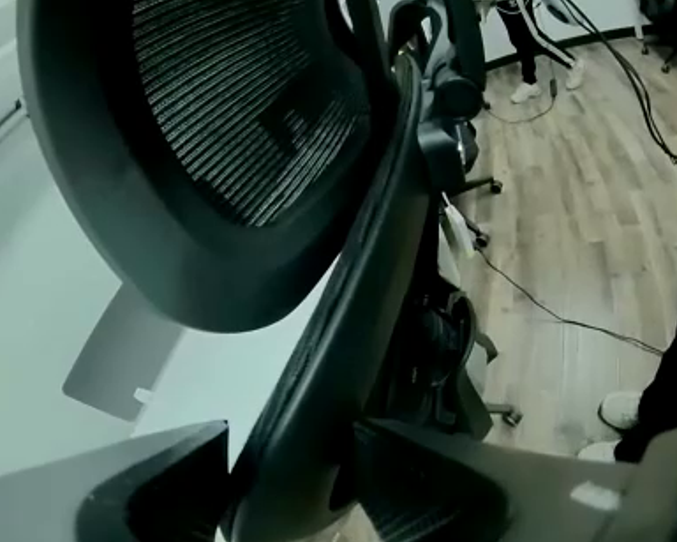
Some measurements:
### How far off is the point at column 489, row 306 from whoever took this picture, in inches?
41.4 in.

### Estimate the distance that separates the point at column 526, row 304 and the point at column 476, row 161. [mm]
1015 mm.

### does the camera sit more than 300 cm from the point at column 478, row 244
No.

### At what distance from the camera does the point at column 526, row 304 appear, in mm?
974 mm.

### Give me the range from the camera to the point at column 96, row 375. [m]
0.480 m.

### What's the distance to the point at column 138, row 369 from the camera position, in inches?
22.7 in.

